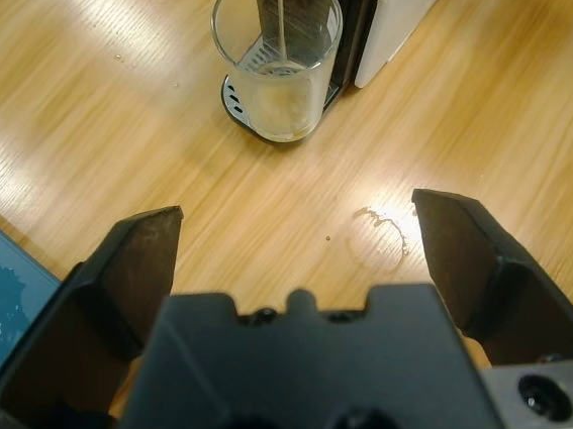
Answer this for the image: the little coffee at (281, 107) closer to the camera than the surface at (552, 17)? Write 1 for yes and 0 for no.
1
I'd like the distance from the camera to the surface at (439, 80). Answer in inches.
11.0 in
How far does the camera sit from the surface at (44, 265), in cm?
25.4 cm
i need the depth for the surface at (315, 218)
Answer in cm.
25.7 cm
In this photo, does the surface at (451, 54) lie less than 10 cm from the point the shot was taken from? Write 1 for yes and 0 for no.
0
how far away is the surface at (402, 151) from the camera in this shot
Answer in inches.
10.5 in
